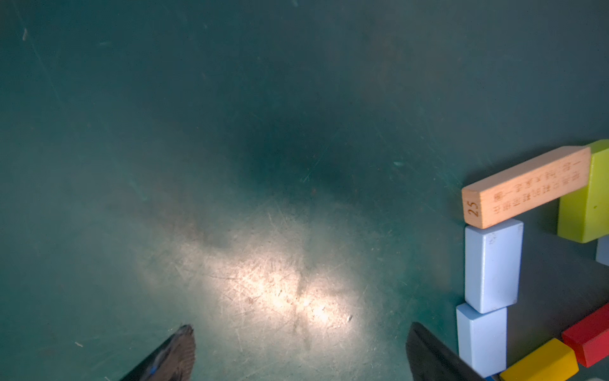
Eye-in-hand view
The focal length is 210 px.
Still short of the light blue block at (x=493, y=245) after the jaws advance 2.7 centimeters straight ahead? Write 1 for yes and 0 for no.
1

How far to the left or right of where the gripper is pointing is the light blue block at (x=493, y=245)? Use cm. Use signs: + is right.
+12.4

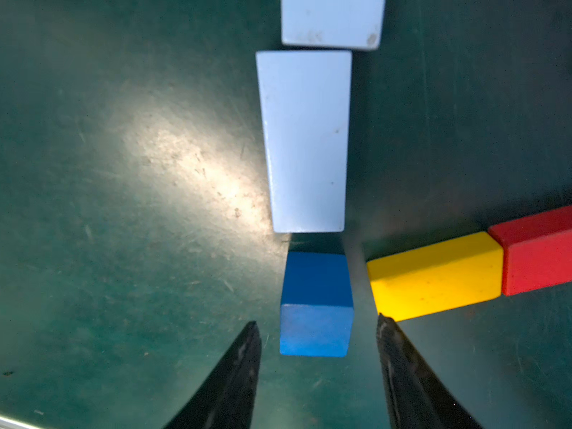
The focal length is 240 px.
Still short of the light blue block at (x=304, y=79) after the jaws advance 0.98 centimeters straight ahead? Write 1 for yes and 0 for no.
1

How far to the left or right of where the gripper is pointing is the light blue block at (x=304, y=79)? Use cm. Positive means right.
-0.8

